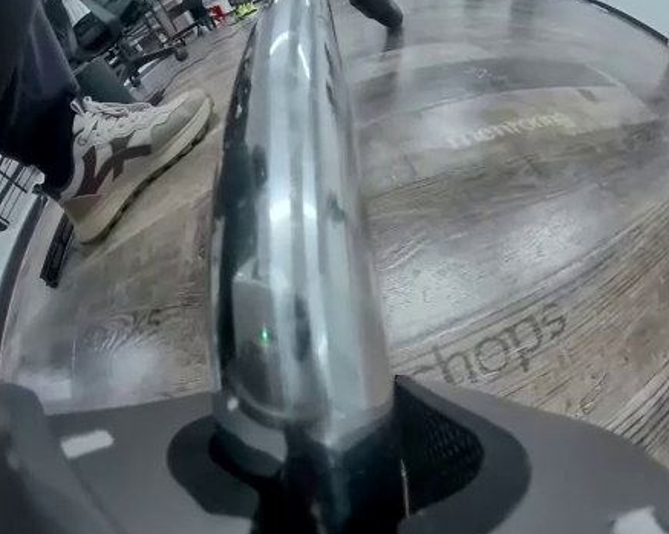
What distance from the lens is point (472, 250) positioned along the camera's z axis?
114 mm

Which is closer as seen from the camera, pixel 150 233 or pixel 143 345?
pixel 143 345

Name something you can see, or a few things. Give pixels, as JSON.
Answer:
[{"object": "chrome tube", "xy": [297, 190]}]

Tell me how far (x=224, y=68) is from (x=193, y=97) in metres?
0.25

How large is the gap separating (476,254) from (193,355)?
0.635 feet

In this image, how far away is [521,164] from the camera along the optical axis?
12.2 centimetres

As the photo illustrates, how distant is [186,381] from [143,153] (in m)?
0.28

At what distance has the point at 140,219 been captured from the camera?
0.794 feet

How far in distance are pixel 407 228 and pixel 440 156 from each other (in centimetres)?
6.1

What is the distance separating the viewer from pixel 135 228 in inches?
9.42

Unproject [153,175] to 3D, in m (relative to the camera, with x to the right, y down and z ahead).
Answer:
(-0.248, -0.125, 0.265)

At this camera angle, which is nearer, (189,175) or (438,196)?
(438,196)

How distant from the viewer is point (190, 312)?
0.16 m

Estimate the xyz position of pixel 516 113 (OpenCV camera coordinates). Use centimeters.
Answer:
(14.4, -12.4, 13.6)

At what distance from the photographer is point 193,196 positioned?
0.22 meters

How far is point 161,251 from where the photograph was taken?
203 mm

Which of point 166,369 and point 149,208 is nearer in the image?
point 166,369

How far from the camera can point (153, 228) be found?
0.730 ft
